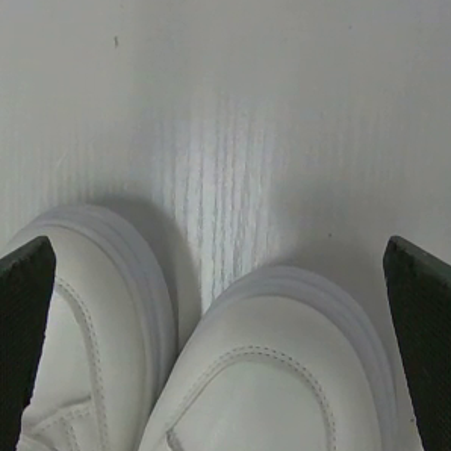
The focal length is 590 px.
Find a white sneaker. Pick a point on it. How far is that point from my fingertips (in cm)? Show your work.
Where the fingertips would meet: pixel (216, 252), depth ≈ 14.9 cm
White sneaker: pixel (268, 433), depth ≈ 18.3 cm
Forward = object depth - fingertip depth = 18.3 - 14.9 = 3.4 cm
Right of the fingertips ≈ 1.6 cm
Down from the fingertips ≈ 6.1 cm
Straight-line distance = sqrt(forward^2 + right^2 + down^2) = sqrt(3.4^2 + 1.6^2 + 6.1^2) = 7.2 cm
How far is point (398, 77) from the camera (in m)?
0.211
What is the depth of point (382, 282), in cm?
21.5
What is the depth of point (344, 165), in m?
0.218
